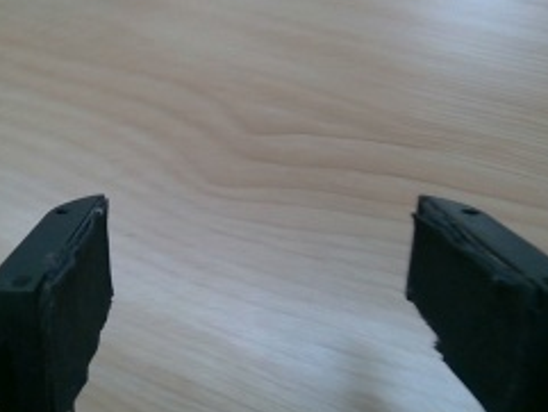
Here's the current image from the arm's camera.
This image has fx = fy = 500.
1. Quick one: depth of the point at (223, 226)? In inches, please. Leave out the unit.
6.4
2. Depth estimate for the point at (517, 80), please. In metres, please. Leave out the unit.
0.196
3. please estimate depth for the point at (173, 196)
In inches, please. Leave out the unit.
6.6
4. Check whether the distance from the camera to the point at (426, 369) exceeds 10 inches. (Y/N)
N
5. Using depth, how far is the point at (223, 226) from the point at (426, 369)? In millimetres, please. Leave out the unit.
73
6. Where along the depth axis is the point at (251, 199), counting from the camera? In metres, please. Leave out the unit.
0.169
